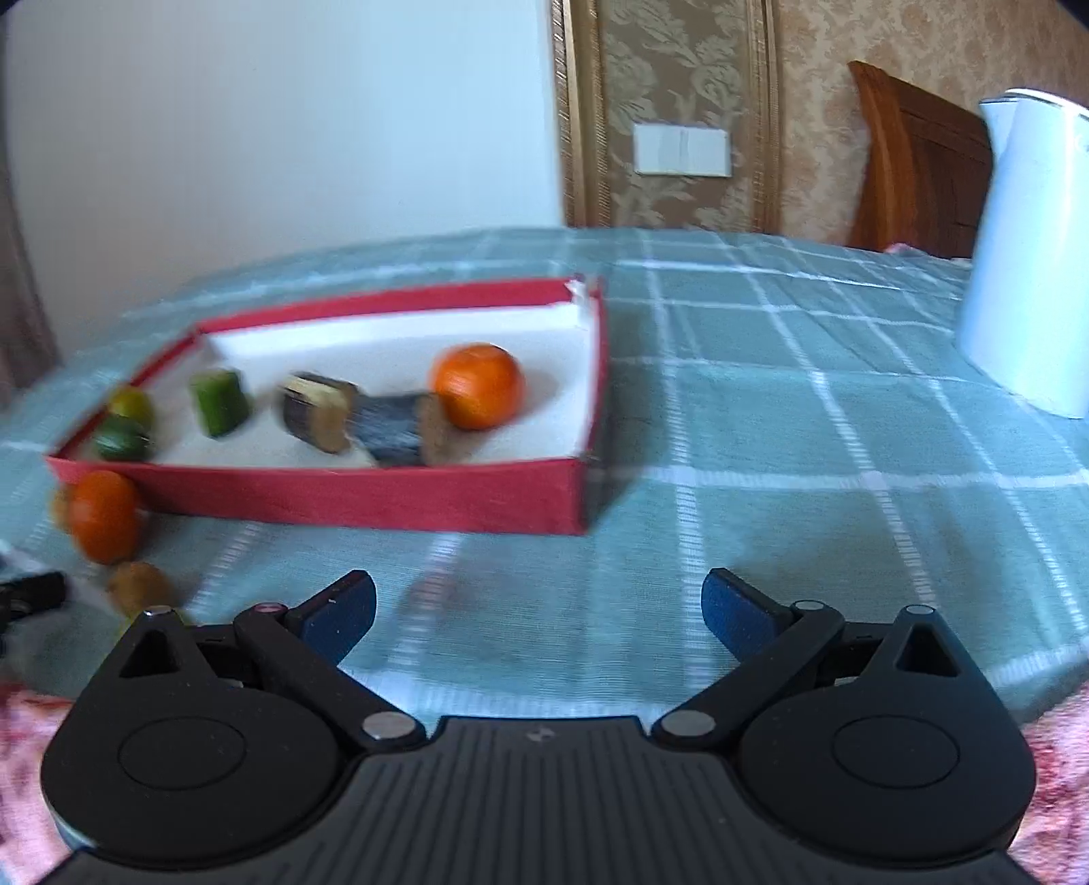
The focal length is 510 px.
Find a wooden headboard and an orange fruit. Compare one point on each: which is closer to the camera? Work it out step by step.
Wooden headboard: pixel (928, 167), depth ≈ 70.1 cm
Orange fruit: pixel (478, 382), depth ≈ 22.2 cm
Depths: 22.2 < 70.1
Answer: orange fruit
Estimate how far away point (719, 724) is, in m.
0.056
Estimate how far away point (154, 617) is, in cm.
7.2
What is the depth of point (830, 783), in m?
0.041
